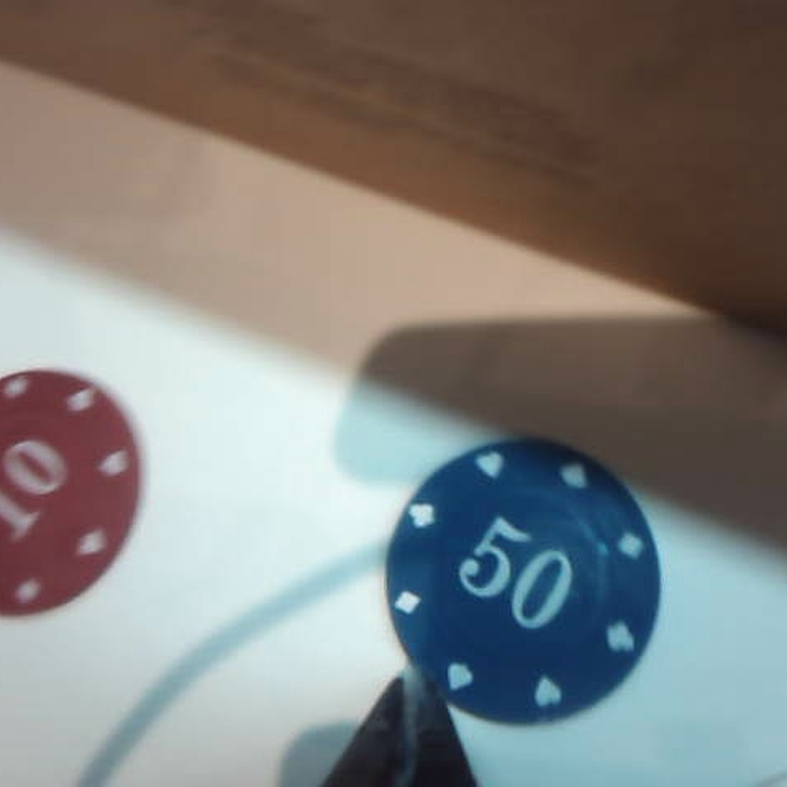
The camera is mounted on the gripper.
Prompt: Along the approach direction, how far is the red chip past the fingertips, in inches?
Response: 1.4

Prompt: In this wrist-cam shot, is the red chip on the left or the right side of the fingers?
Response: left

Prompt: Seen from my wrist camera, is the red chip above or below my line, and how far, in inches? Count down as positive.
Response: -0.4

